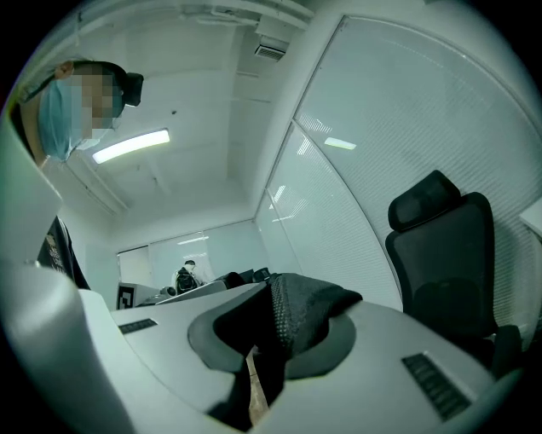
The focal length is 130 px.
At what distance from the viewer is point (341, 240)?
1025mm

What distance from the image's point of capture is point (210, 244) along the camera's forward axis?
286.9cm

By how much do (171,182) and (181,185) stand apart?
0.300m

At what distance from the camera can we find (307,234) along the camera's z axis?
4.794 ft

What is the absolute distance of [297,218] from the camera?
157.5 cm

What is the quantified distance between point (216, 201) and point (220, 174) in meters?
0.810

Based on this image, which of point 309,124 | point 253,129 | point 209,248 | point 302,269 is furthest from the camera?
point 209,248

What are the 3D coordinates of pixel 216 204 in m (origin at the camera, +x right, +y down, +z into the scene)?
(-1.462, -0.346, 3.315)

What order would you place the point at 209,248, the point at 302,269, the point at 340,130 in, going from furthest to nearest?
the point at 209,248 > the point at 302,269 > the point at 340,130

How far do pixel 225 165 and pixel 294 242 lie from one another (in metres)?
2.765

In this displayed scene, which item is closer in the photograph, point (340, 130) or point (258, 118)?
point (340, 130)

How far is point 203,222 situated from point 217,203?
63.7 centimetres

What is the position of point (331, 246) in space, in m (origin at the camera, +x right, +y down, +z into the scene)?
(0.582, 0.285, 1.139)

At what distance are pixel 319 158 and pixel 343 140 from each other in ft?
0.951

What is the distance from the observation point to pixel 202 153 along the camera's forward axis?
103.87 inches

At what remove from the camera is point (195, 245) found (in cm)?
279.0

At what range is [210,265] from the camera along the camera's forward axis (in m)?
2.661

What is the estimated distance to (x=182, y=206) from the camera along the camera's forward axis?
3.091 m

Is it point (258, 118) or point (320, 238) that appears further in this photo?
point (258, 118)

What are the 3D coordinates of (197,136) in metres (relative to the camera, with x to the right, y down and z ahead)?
(-1.558, -1.691, 2.245)

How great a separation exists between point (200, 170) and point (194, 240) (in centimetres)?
179.8

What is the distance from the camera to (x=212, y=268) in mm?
2649
